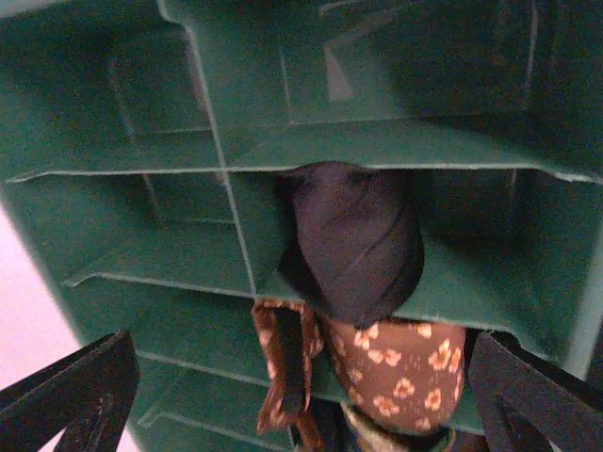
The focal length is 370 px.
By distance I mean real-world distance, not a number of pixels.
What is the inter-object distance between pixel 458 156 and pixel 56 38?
0.183 metres

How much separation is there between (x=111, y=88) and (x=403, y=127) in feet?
0.544

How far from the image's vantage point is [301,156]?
13.4cm

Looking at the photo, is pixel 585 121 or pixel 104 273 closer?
pixel 585 121

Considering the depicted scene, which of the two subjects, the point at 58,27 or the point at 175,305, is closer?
the point at 58,27

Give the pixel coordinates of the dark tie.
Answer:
(356, 240)

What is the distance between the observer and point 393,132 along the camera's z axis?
14.7 cm

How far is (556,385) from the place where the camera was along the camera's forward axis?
0.067m

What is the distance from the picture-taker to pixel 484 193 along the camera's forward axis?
6.74 inches

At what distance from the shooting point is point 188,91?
0.650 feet

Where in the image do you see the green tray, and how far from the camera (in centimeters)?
(188, 113), 20.4 centimeters

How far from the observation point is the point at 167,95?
204 mm

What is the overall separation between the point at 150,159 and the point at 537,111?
0.526 feet

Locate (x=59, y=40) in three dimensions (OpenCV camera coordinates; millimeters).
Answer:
(-115, -90, 174)

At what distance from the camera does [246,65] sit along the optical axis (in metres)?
0.144

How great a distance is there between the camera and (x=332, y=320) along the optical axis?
0.153 meters

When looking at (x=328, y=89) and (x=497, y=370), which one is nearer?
(x=497, y=370)

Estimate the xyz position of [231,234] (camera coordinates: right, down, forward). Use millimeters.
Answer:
(-42, 3, 219)

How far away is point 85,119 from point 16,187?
51 millimetres
